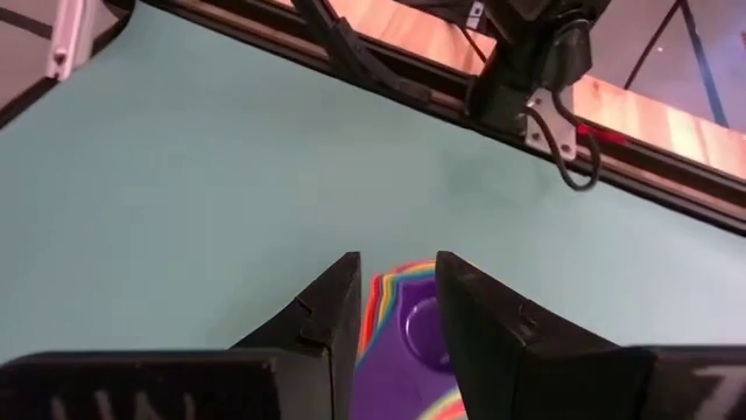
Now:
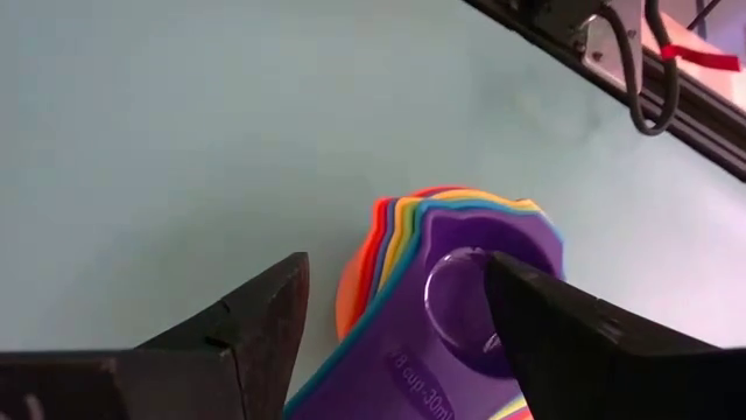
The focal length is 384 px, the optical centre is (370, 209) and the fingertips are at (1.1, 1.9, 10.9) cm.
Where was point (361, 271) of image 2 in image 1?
[367, 321]
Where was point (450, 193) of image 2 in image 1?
[414, 268]
